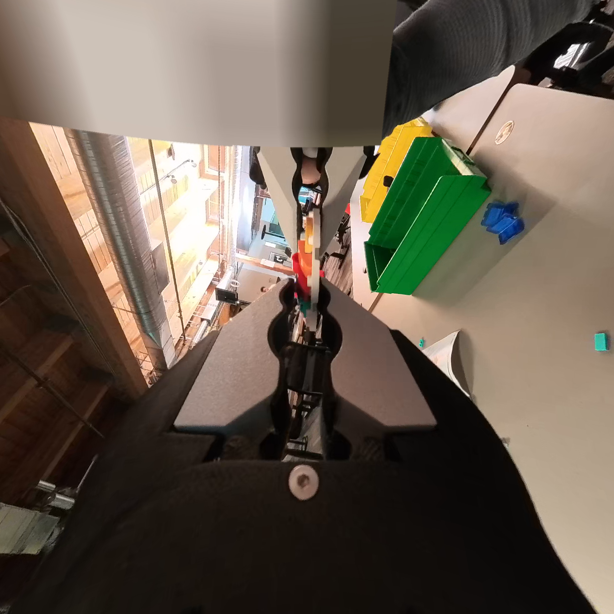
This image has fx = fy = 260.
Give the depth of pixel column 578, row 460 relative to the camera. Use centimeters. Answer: Around 24.1 cm.
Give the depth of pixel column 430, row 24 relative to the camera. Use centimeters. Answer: Around 22.3 cm.
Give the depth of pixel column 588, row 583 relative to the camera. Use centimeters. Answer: Around 21.5 cm.
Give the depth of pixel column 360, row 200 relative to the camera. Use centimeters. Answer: Around 96.1 cm.
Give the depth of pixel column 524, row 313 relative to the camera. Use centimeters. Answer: Around 32.9 cm.
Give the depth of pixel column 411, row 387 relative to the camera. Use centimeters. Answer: Around 7.4 cm.
